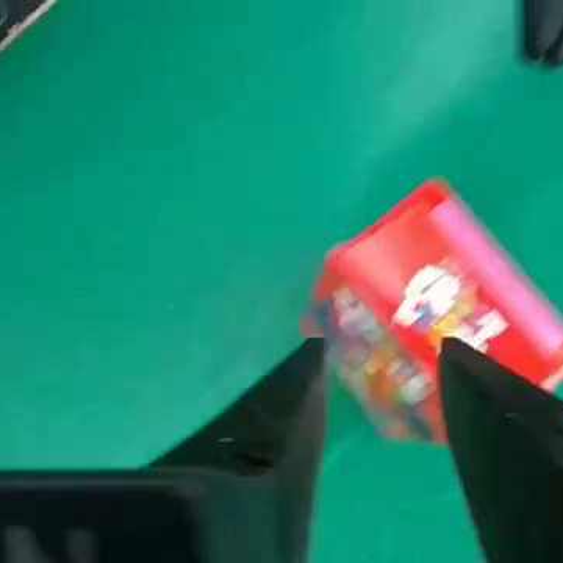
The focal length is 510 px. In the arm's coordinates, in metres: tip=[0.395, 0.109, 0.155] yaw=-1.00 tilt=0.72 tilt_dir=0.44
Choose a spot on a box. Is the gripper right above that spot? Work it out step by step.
Box: pixel (423, 283)
Spot straight below the gripper: (330, 422)
Offset right in the picture ≈ 0.014 m
Offset up in the picture ≈ 0.028 m
Picture right, in the arm's axes = (cos(yaw), sin(yaw)) = (cos(-1.00), sin(-1.00)) = (0.540, -0.841)
Picture up, in the arm's axes = (-sin(yaw), cos(yaw)) = (0.841, 0.540)
Move = offset right × picture right + offset up × picture up = 0.014 × (0.540, -0.841) + 0.028 × (0.841, 0.540) = (0.031, 0.003) m
Goal = tip + move = (0.395, 0.109) + (0.031, 0.003) = (0.426, 0.112) m
Distance to move = √(0.031² + 0.003²) = 0.031 m
Lined up (within 0.02 m)? 0.031 ≥ 0.02, so no
